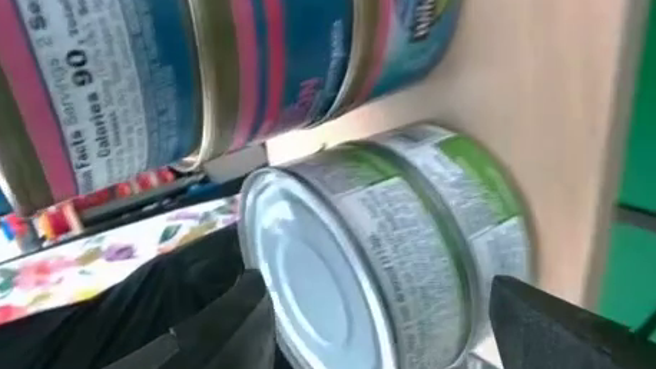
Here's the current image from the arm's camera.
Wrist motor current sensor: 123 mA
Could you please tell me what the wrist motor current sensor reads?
The wrist motor current sensor reads 123 mA.
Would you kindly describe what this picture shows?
The picture shows several labelled metal cans on a light wood-coloured surface, with dark gripper fingers along the bottom edge and a floral-patterned cloth and a green area in the background.
Is point column 103, row 266 nearer to the camera than the single tin seen at column 378, row 283, or the other way round?
single tin seen at column 378, row 283
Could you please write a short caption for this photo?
Metal cans with colourful labels rest on a light wood-coloured surface near a dark gripper.
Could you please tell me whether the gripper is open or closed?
The gripper is open, with its dark fingers spread apart.
Tell me: point column 597, row 269 or point column 579, row 49, which is nearer the camera?
point column 579, row 49
